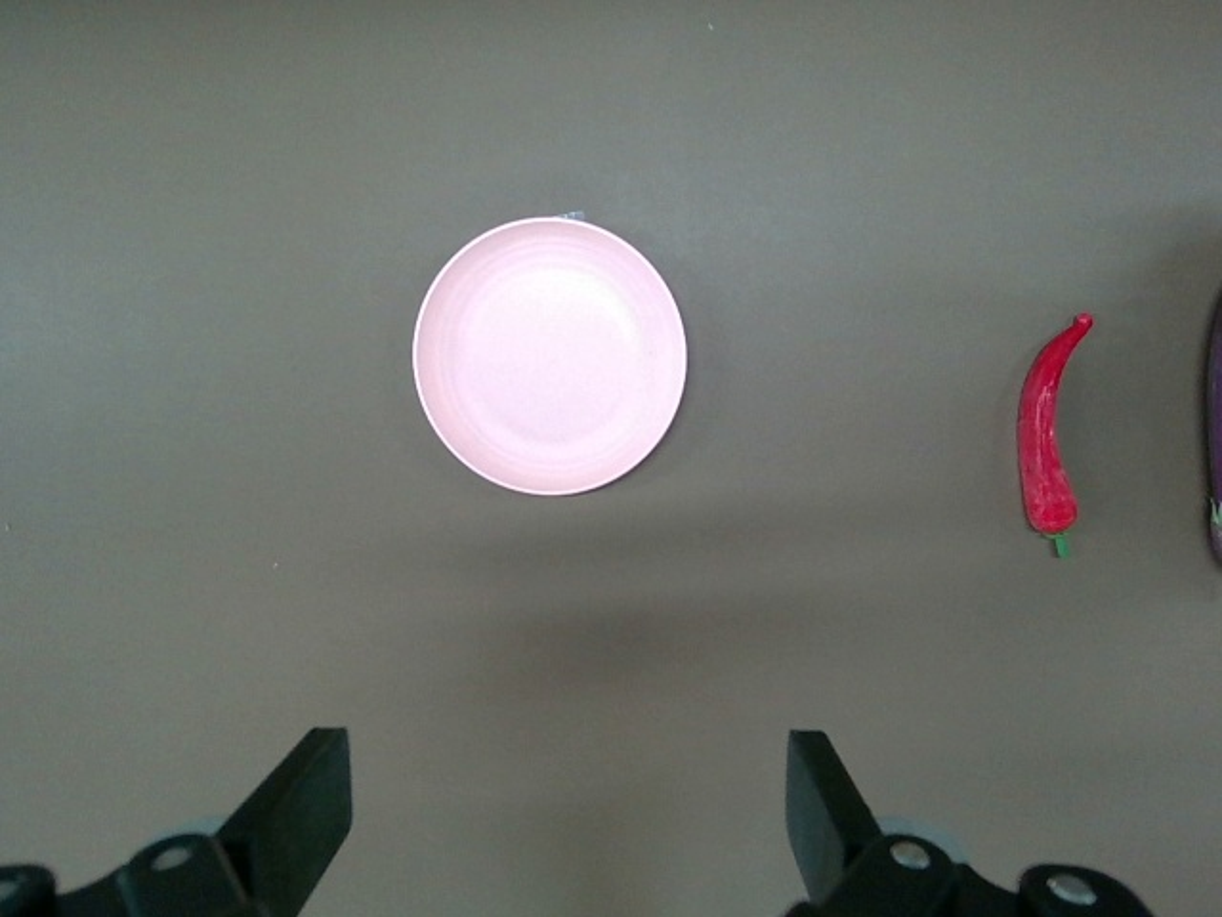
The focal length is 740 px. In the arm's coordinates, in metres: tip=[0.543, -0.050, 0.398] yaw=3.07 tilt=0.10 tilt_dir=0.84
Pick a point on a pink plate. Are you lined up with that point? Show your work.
Pink plate: at (548, 356)
Going straight down, the gripper lands at: (635, 464)
Gap right in the image ≈ -0.063 m
Gap up in the image ≈ 0.080 m
Image right, in the arm's axes = (cos(yaw), sin(yaw)) = (cos(3.07), sin(3.07)) = (-0.997, 0.072)
Image up, in the arm's axes = (-sin(yaw), cos(yaw)) = (-0.072, -0.997)
Move = gap right × image right + gap up × image up = -0.063 × (-0.997, 0.072) + 0.080 × (-0.072, -0.997) = (0.057, -0.084) m
New position = tip + move = (0.543, -0.050) + (0.057, -0.084) = (0.600, -0.134) m
Length of the move = √(0.057² + (-0.084)²) = 0.102 m
Lined up (within 0.02 m)? 0.102 ≥ 0.02, so no
